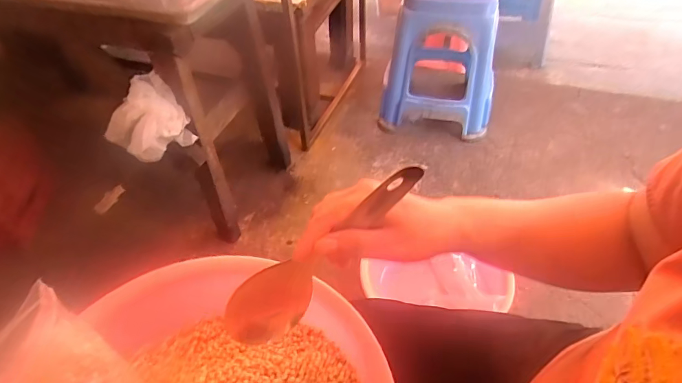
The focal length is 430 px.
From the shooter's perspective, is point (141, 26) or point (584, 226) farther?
point (141, 26)

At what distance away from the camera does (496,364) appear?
0.490 m

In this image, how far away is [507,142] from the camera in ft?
4.555

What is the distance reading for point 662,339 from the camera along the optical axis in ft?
0.753

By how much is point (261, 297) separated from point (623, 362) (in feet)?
0.783

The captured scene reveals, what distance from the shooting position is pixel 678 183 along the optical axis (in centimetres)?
29.9

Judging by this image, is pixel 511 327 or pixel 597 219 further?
pixel 511 327

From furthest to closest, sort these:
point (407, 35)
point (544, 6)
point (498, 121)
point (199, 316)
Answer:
point (544, 6)
point (498, 121)
point (407, 35)
point (199, 316)

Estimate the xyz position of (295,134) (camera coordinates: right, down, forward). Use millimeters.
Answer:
(-153, -192, 1434)

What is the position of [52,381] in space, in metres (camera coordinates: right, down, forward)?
(-0.215, 0.142, 0.321)

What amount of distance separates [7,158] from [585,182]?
1.641 meters

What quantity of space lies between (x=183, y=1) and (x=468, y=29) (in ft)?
2.522

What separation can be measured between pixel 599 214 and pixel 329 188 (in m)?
1.020

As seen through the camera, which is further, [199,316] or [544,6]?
[544,6]

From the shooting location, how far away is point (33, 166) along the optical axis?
3.985 feet

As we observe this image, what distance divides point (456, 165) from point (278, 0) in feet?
2.430

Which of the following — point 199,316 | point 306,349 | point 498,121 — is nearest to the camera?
point 306,349

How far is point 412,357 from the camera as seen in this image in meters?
0.509

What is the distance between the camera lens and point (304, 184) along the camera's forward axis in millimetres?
1313

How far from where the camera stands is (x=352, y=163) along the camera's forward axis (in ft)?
4.516

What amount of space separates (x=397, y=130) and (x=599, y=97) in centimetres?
80.5

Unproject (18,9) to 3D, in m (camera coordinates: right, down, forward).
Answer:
(-0.581, -0.329, 0.775)

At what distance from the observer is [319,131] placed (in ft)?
4.746
